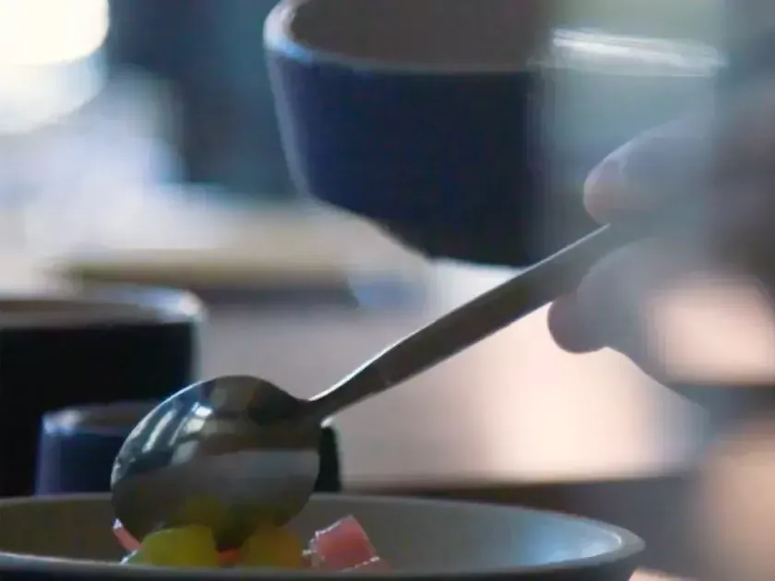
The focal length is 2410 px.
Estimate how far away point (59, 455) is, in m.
0.531
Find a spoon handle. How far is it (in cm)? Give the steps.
Location: (472, 322)
Edges: (308, 415), (627, 231)
Apparent size = √((627 - 308)² + (415 - 231)²) = 368 px
True size ≈ 7.6 cm
Depth = focal length × true size / apparent size = 2410 × 7.6 / 368 = 49.8 cm
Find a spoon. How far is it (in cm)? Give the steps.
Location: (277, 433)
Edges: (116, 512), (628, 239)
Apparent size = √((628 - 116)² + (512 - 239)²) = 580 px
True size ≈ 11.3 cm
Depth = focal length × true size / apparent size = 2410 × 11.3 / 580 = 47.0 cm
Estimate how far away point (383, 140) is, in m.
0.544
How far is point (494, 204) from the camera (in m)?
0.563
